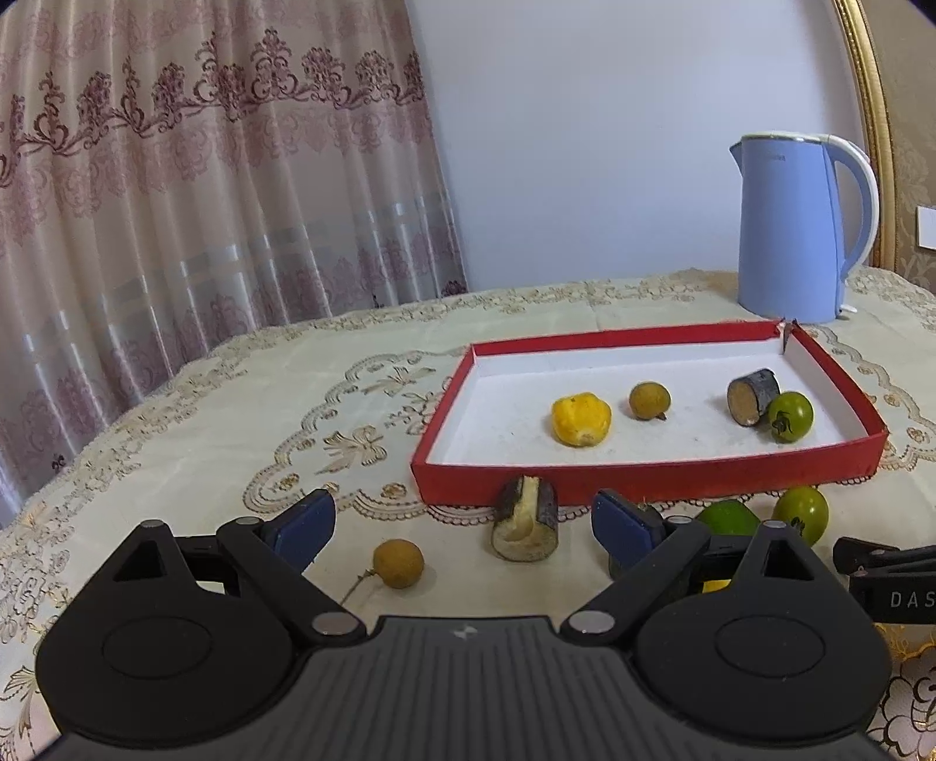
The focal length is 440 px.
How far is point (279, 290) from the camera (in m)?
1.024
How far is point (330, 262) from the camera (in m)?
1.051
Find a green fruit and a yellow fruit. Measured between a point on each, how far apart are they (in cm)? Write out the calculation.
Green fruit: pixel (791, 410), depth ≈ 23.5 cm
Yellow fruit: pixel (580, 415), depth ≈ 29.1 cm
Gap across the image ≈ 14.1 cm
Depth gap = 29.1 − 23.5 = 5.6 cm
Total distance = √(gap across the image² + depth gap²) = √(14.1² + 5.6²) = 15.2 cm
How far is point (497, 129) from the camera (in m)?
1.158
